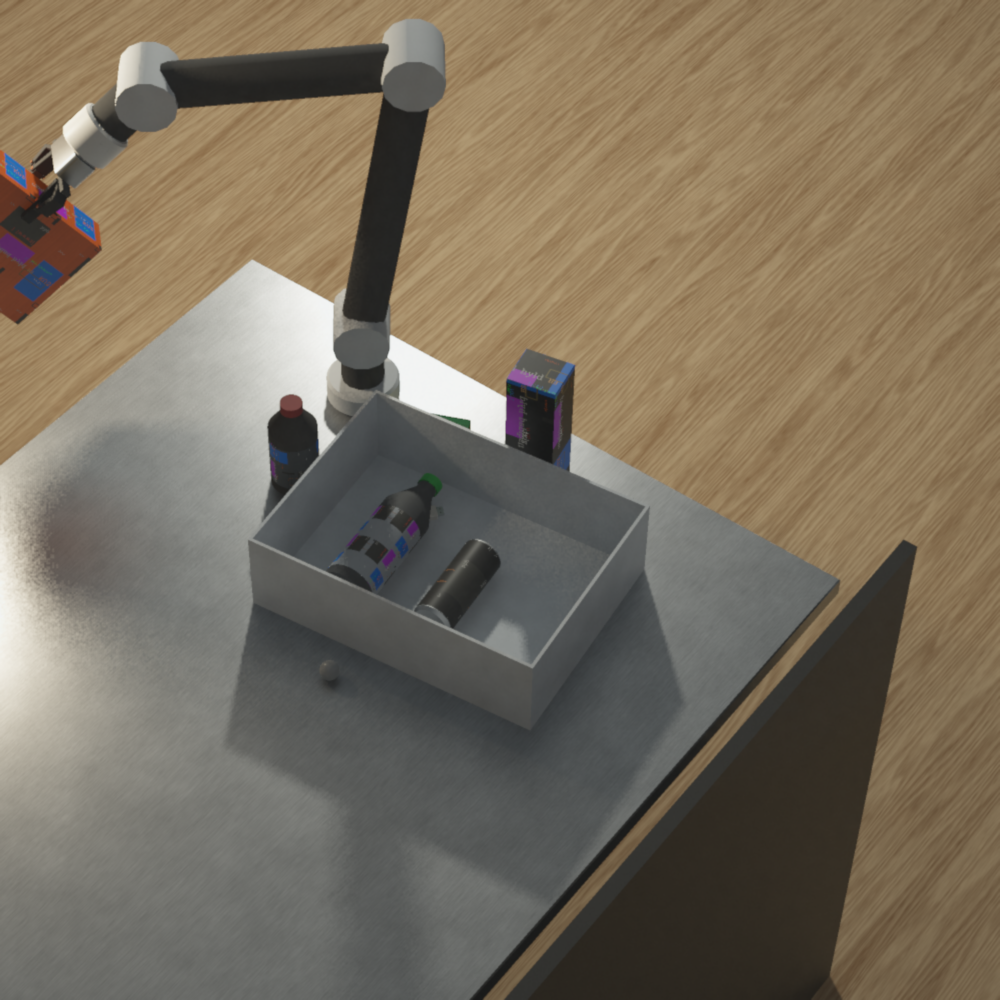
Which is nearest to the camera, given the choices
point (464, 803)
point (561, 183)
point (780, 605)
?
point (464, 803)

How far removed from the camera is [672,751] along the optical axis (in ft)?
10.22

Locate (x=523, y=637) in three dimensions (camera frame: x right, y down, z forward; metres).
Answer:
(0.029, 0.171, 3.226)

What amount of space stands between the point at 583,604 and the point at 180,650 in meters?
0.51

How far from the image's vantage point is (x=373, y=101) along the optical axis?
17.373 feet

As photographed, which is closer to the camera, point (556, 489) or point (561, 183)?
point (556, 489)

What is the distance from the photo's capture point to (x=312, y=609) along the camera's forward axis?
3.20 metres

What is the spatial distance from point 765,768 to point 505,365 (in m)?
1.81

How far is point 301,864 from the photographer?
9.829ft

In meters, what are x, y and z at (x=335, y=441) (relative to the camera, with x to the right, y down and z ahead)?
(-0.209, -0.074, 3.288)

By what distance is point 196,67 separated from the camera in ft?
10.30

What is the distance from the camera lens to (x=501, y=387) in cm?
474.5

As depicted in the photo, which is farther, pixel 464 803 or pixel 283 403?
pixel 283 403

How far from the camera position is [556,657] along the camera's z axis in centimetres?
311.3

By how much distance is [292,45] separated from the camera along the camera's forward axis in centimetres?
541.5

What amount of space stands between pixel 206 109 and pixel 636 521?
7.718 ft

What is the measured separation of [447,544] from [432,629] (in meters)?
0.25
